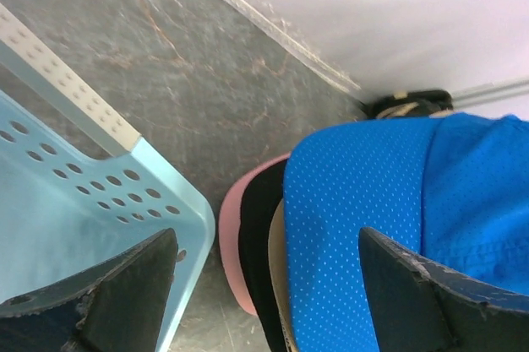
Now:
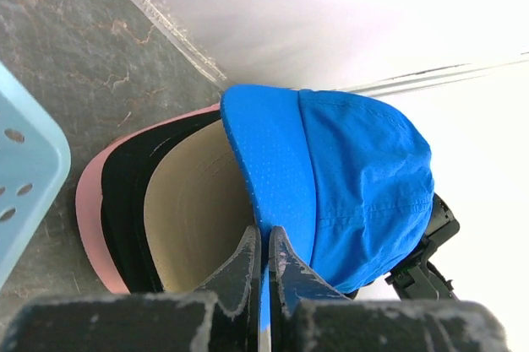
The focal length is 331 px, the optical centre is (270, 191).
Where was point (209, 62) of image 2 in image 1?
[342, 76]
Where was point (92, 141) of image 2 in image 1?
[236, 180]
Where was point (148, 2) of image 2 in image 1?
[283, 33]
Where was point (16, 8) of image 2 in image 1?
[179, 77]
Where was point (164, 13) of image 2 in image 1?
[298, 41]
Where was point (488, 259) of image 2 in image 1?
out of view
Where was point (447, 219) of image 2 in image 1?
out of view
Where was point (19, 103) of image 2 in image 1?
[181, 193]
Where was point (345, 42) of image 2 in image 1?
[508, 33]
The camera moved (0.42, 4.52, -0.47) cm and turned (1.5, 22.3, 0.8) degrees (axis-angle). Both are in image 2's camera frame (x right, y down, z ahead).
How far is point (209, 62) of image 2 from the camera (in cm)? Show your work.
Same point in image 1: (342, 76)
Lens distortion: small
Corrected for the turn = (342, 76) rotated by (-1.5, -22.3, -0.8) degrees = (210, 86)
Disparity in y = 86 - 62 = 24 px
Pixels from centre = 86 - 191 = -105 px
Depth = (focal length * move down - pixels from centre * move ahead) / disparity = (331 * 4.52 - (-105) * (-0.47)) / 24 = (1496.12 - 49.35) / 24 = 1446.77 / 24 = 60.3 cm
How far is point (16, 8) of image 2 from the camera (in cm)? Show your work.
Same point in image 1: (179, 77)
Lens distortion: small
Corrected for the turn = (179, 77) rotated by (-1.5, -22.3, -0.8) degrees = (14, 66)
Disparity in y = 66 - 8 = 58 px
Pixels from centre = 66 - 191 = -125 px
Depth = (focal length * move down - pixels from centre * move ahead) / disparity = (331 * 4.52 - (-125) * (-0.47)) / 58 = (1496.12 - 58.75) / 58 = 1437.37 / 58 = 24.8 cm
